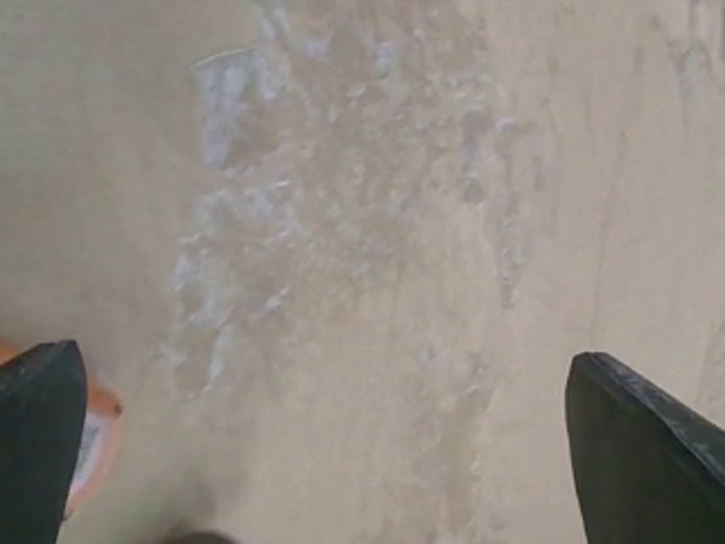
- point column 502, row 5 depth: 25.2 cm
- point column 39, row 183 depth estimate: 17.7 cm
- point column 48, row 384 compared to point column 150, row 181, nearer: point column 48, row 384
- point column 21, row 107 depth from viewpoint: 17.1 cm
